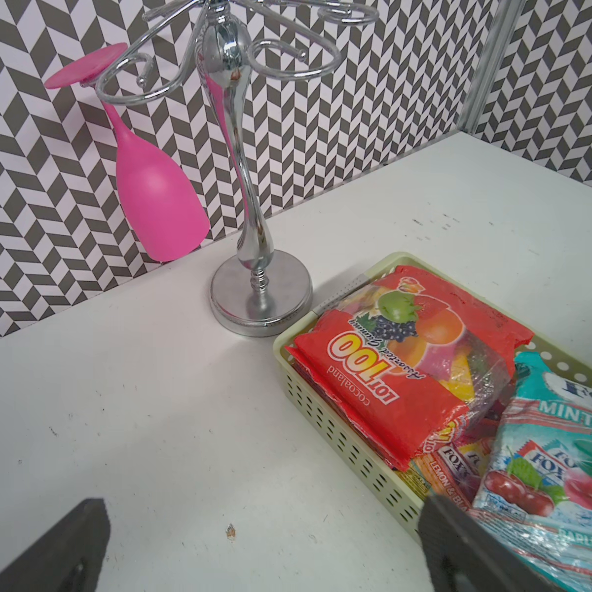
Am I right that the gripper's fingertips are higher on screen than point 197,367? No
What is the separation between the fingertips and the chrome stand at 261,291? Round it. 37 cm
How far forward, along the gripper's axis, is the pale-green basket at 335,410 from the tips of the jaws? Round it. 16 cm
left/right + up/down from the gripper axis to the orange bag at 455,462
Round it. Right: 16 cm / down: 12 cm
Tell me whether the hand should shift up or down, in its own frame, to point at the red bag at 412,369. Down
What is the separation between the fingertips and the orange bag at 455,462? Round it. 23 cm
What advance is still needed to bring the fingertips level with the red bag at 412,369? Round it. 16 cm
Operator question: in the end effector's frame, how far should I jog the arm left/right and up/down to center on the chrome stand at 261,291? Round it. Right: 2 cm / down: 9 cm
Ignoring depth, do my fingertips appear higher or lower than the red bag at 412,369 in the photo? Lower
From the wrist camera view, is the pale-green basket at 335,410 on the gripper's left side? No
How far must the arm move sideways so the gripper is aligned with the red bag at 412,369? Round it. Right: 13 cm
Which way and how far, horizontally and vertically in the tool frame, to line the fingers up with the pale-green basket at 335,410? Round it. Right: 8 cm / down: 11 cm
